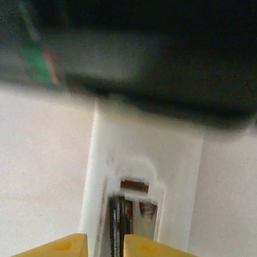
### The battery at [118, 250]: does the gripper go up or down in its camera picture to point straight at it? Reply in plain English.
In the wrist camera frame, the gripper points at the battery at [118, 250] by going down.

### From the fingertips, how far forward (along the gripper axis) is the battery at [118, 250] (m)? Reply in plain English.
Along the tool axis, the battery at [118, 250] sits beyond the tool tip by 0.012 meters.

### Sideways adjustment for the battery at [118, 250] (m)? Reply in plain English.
The sideways correction needed to align the end effector with the battery at [118, 250] is 0.005 meters right.

